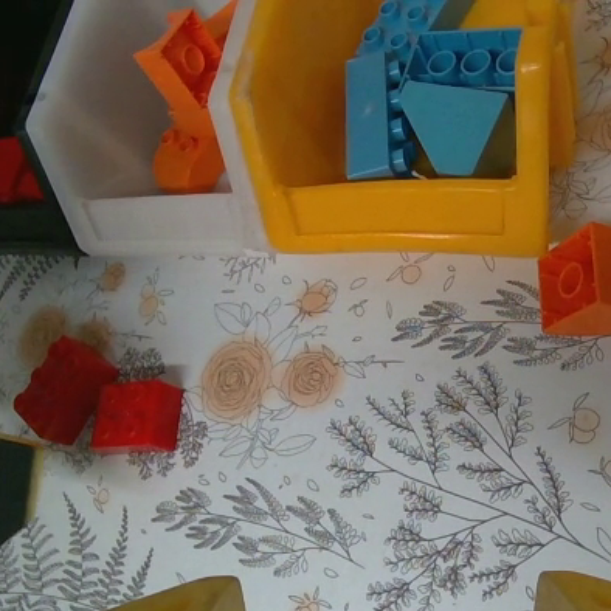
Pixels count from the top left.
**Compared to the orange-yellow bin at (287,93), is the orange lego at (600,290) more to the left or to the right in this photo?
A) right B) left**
A

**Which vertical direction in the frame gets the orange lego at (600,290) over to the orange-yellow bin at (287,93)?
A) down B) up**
B

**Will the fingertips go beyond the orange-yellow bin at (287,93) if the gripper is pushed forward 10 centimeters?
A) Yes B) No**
B

